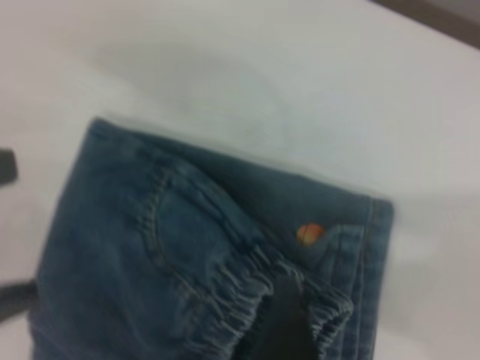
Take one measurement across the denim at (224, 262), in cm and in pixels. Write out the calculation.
Physical size ≈ 29.3 cm
Endpoints: (48, 236), (380, 285)
Size in pixels = √((380 - 48)² + (285 - 236)²) = 336 px
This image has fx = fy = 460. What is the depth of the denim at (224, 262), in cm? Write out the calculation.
Depth = focal length · physical size / size in pixels = 460 · 29.3 / 336 = 40.1 cm
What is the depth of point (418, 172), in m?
0.358
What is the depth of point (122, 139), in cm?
41.9
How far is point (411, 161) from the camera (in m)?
0.360
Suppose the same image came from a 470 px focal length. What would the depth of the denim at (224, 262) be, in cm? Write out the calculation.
Depth = focal length · physical size / size in pixels = 470 · 29.3 / 336 = 41.0 cm
